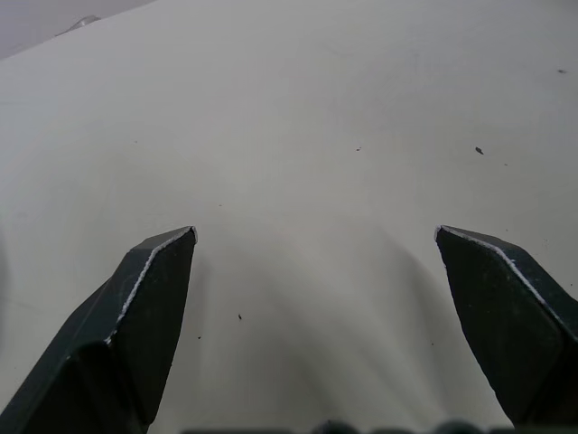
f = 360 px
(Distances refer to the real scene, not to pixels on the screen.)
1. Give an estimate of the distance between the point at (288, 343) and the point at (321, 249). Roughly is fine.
37mm
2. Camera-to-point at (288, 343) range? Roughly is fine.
114mm
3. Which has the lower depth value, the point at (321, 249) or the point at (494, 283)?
the point at (494, 283)
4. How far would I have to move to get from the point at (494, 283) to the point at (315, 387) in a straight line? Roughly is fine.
60mm
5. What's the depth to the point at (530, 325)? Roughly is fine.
63mm
